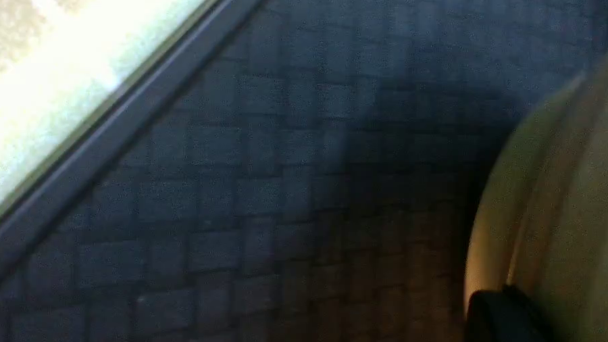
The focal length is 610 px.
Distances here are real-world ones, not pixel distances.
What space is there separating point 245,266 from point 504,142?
0.330ft

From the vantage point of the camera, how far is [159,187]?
117 mm

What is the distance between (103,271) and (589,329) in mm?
81

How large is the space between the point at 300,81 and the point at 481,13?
7.5 cm

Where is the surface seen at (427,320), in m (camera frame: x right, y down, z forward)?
(0.034, 0.041, 0.169)

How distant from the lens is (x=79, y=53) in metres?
0.11

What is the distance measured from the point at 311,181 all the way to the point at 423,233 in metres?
0.04

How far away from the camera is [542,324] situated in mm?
100

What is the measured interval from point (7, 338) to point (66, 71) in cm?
4.6

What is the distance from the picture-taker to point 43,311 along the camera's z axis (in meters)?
0.10

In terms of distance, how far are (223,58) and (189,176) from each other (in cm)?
2.6

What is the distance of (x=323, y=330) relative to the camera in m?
0.14

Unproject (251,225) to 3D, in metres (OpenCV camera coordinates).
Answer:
(-0.011, 0.012, 0.131)

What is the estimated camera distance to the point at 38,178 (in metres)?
0.10

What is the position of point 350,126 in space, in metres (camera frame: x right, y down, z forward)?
(0.011, -0.011, 0.150)

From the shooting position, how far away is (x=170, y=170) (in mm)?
118

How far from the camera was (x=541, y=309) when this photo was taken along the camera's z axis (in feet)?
0.34

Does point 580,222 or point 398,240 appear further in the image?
point 398,240

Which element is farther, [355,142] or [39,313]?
[355,142]

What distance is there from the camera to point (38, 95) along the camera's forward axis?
0.10 meters

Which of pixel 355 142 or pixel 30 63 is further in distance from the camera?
pixel 355 142
